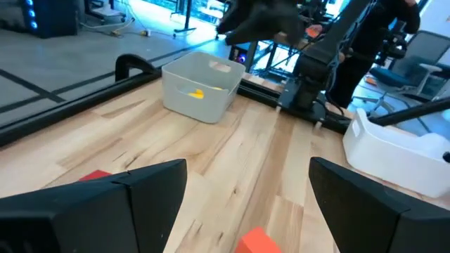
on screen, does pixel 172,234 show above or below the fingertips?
below
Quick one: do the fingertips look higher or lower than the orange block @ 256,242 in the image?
higher
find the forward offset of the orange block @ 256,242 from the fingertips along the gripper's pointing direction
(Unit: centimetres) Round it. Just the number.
9
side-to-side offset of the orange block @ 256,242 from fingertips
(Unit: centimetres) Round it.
2 right
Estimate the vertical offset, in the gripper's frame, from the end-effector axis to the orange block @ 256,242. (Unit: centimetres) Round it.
14 down
